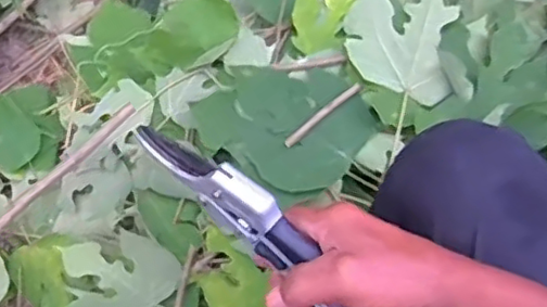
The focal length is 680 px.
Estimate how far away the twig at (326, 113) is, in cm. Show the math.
Edge pixels: (285, 146), (360, 83)
Actual size ≈ 10.8 cm
Size in pixels = √((360 - 285)² + (146 - 83)²) = 98 px
Distance from the camera = focal length × actual size / size in pixels = 680 × 10.8 / 98 = 74.9 cm
